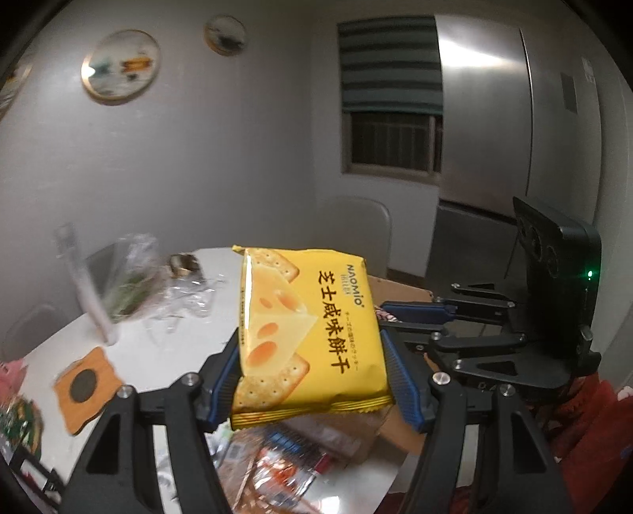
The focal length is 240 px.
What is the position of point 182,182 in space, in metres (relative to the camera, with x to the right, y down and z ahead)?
(-0.701, -0.450, 1.088)

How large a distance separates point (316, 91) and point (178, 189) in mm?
1432

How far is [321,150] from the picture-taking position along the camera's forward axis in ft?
6.321

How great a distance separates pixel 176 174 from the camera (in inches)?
41.11

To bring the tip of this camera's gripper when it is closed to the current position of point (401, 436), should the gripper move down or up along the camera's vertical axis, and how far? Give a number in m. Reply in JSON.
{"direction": "down", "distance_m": 0.131}

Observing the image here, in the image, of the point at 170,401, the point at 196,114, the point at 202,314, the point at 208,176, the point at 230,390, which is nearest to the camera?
the point at 170,401

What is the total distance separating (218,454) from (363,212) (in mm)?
1135

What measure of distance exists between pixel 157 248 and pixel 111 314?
0.225 m

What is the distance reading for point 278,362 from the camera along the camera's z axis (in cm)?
9.6

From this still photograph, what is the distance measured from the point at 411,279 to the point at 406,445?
2.091m

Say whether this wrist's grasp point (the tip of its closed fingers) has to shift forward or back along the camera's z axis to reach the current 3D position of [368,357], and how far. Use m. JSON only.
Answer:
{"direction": "back", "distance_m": 0.022}

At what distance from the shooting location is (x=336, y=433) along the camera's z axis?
0.213 metres

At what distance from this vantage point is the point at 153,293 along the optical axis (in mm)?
511

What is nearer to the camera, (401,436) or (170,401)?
(170,401)

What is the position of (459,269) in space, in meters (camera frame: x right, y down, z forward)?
(0.712, 0.012, 1.041)

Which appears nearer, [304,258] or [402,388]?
[402,388]

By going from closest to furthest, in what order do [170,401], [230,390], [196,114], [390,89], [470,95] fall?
1. [170,401]
2. [230,390]
3. [470,95]
4. [196,114]
5. [390,89]

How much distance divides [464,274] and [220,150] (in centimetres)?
149.4

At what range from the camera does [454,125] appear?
0.782 meters

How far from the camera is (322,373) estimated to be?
98 mm

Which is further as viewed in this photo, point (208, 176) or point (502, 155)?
point (208, 176)

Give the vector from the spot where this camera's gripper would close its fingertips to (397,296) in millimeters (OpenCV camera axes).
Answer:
(110, 4, 176)

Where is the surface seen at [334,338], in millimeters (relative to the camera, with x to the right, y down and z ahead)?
(9, 34, 110)

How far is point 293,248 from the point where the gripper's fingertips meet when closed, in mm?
2016

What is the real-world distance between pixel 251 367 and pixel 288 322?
0.088 feet

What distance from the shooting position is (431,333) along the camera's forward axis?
15.5 cm

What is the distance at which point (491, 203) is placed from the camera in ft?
2.759
